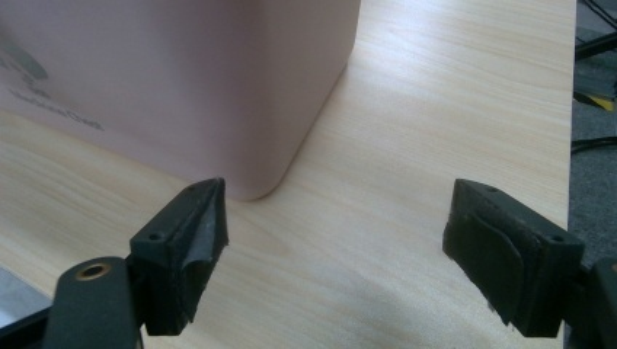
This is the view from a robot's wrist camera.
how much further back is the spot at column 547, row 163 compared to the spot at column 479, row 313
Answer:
Approx. 4.1 cm.
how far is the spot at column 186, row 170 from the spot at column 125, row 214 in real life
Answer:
Approx. 4.0 cm.
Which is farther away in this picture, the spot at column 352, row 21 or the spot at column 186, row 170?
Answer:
The spot at column 352, row 21.
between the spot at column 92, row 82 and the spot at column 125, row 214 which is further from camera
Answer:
The spot at column 125, row 214.
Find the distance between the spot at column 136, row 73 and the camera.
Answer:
Approx. 10.6 cm.
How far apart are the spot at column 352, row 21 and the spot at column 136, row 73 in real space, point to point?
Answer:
Approx. 13.2 cm.
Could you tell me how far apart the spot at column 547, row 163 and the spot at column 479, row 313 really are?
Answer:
Approx. 9.7 cm.
